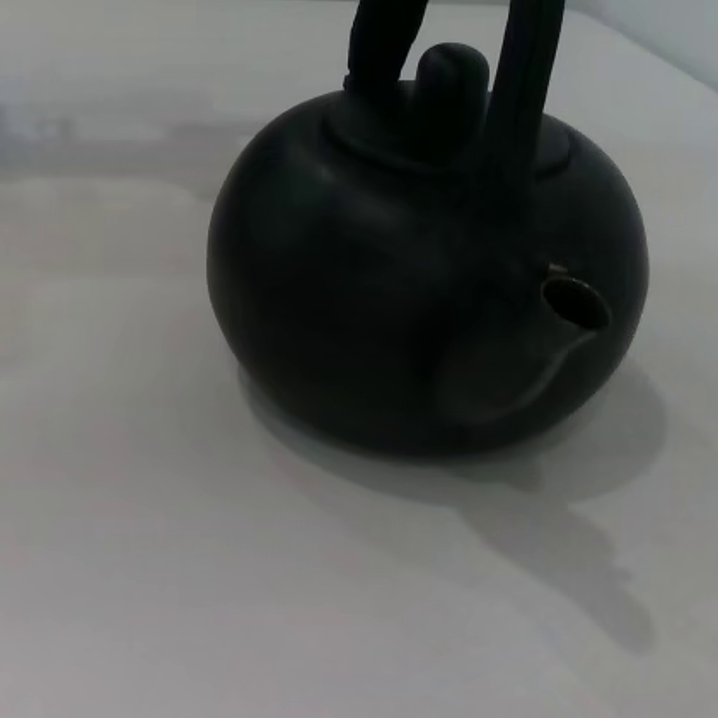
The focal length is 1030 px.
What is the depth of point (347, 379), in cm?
27.2
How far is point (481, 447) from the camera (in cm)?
29.2
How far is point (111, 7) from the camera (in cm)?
66.5
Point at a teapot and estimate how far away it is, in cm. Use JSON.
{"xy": [430, 253], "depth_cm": 25.6}
